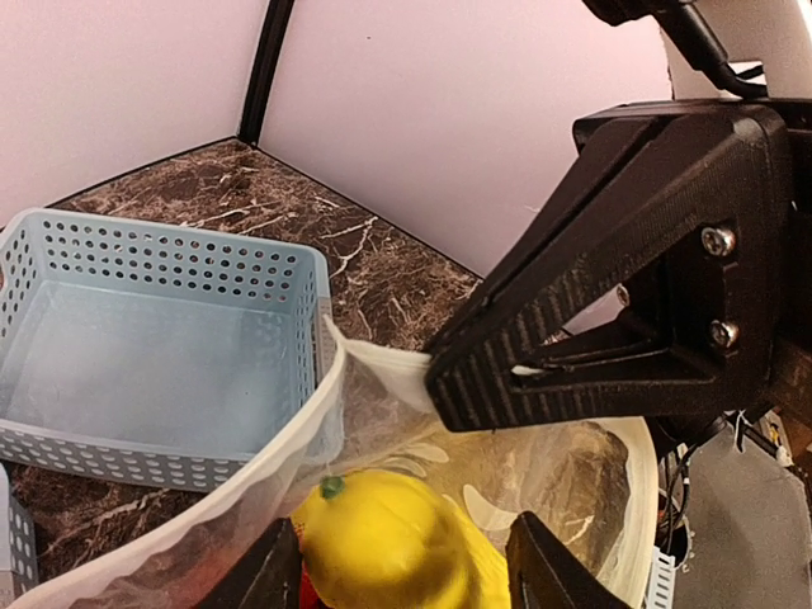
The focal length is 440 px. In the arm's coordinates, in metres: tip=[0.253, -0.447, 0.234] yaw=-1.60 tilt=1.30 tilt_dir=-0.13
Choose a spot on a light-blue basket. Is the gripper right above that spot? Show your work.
Light-blue basket: pixel (161, 348)
Going straight down, the gripper lands at: (405, 537)
Offset right in the image ≈ -0.148 m
Offset up in the image ≈ 0.205 m
Image right, in the arm's axes = (cos(yaw), sin(yaw)) = (cos(-1.60), sin(-1.60)) = (-0.029, -1.000)
Image up, in the arm's axes = (-sin(yaw), cos(yaw)) = (1.000, -0.029)
Move = offset right × image right + offset up × image up = -0.148 × (-0.029, -1.000) + 0.205 × (1.000, -0.029) = (0.209, 0.142) m
Target = tip + move = (0.253, -0.447) + (0.209, 0.142) = (0.462, -0.305) m
Distance to move = √(0.209² + 0.142²) = 0.253 m
Lined up (within 0.02 m)? 0.253 ≥ 0.02, so no
